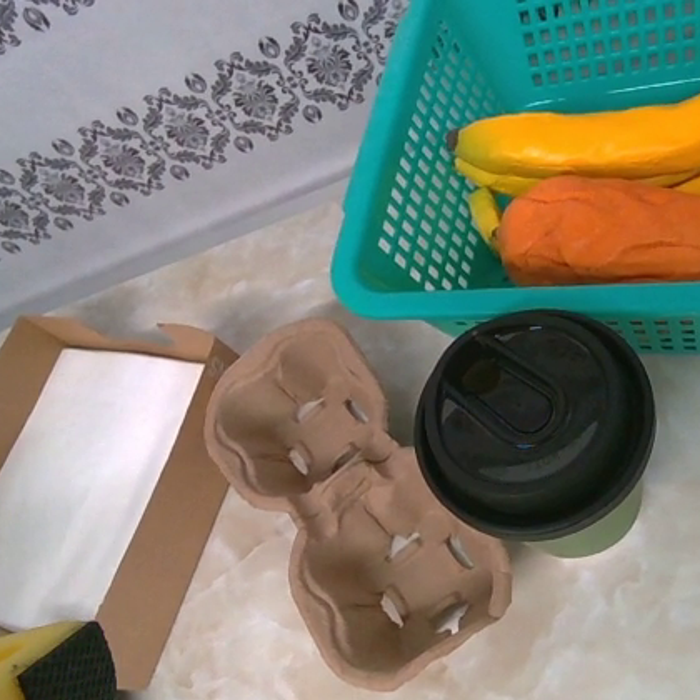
Question: Turning the image 90 degrees clockwise, in which half would the shallow cardboard box near <137, 612> land, top or bottom?
Answer: Top

Question: If the left and right halves of the photo were swapped, would the part of the shallow cardboard box near <137, 612> end up in the right half?
Answer: Yes

